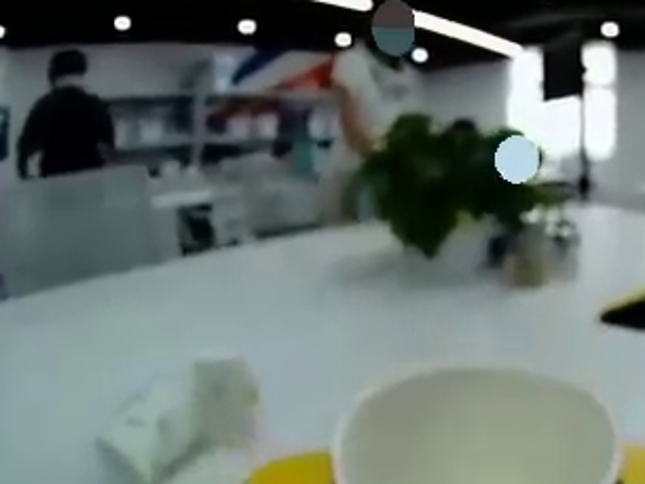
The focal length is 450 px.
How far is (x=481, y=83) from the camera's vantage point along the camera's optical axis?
5503 mm

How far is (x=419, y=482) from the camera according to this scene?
0.094m

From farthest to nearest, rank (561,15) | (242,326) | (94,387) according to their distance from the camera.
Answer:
1. (561,15)
2. (242,326)
3. (94,387)

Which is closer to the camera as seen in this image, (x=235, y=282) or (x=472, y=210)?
(x=472, y=210)

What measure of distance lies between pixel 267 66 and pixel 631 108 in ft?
14.761

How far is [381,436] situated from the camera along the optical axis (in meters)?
0.096

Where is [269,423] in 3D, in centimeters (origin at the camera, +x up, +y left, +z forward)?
(-16.7, 5.8, 40.1)

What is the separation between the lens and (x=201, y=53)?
197.75 inches

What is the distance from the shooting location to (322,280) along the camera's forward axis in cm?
87.0

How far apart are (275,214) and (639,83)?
4347 mm

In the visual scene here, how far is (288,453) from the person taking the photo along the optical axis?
0.354 meters

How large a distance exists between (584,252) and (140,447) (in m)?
1.002

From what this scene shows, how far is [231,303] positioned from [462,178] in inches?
17.43

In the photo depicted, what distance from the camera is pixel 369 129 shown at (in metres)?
1.565

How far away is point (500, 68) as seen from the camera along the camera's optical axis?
5.287m

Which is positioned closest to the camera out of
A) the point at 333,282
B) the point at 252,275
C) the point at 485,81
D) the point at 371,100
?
the point at 333,282

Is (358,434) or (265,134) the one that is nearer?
(358,434)

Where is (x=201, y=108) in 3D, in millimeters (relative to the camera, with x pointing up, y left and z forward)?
(1532, 1502, 5076)

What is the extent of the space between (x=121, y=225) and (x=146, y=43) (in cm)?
445.6

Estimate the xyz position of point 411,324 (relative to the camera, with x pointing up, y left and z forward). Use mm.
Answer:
(-115, -122, 612)

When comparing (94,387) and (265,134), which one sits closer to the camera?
(94,387)

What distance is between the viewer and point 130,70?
4.556 m

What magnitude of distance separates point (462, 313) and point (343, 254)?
1.568 ft
